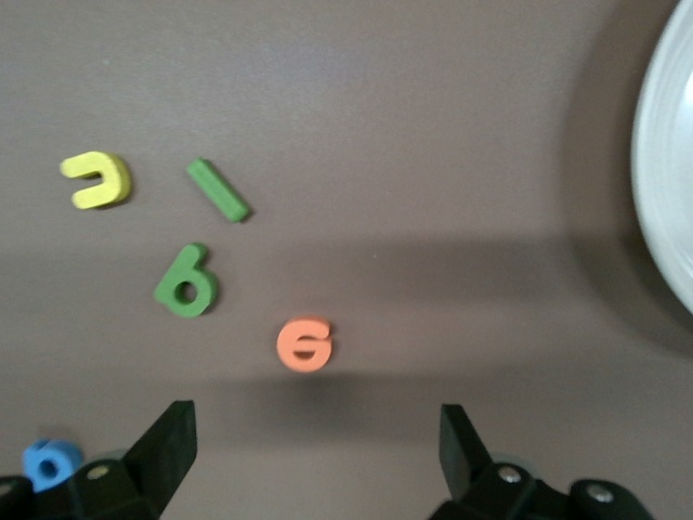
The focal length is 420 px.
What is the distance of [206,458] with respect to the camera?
215 millimetres

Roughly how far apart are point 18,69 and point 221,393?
17.4cm

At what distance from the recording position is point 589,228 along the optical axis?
7.25 inches

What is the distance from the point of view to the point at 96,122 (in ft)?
0.614

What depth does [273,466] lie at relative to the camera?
0.214 meters

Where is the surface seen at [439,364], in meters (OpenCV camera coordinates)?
(0.043, 0.049, 0.200)

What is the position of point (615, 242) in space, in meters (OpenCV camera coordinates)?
(0.118, -0.009, 0.184)

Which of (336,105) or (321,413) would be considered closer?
(336,105)

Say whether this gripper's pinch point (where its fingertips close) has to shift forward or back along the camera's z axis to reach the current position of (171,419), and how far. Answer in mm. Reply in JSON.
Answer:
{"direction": "back", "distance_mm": 33}

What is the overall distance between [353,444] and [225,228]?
12.4 cm

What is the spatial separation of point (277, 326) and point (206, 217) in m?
0.061

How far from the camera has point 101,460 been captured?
0.348 feet

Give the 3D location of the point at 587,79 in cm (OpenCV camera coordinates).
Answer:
(9.9, -7.6, 17.3)

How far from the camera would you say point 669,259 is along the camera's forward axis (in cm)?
16.4

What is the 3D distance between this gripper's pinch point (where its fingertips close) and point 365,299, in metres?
0.056

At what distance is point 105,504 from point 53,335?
0.150 m

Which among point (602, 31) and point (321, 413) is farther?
point (321, 413)

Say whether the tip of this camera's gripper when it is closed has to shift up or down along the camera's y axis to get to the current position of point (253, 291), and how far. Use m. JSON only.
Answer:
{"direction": "up", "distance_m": 0.045}

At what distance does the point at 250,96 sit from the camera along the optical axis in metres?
0.182

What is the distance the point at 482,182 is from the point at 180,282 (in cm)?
14.3

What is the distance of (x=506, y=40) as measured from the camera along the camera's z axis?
173 millimetres

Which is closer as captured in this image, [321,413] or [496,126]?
[496,126]

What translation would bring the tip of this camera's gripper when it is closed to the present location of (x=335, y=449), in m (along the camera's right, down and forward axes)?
(0.004, 0.035, 0.047)

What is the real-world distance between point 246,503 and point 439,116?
215 mm

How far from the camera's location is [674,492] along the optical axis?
20.5 centimetres
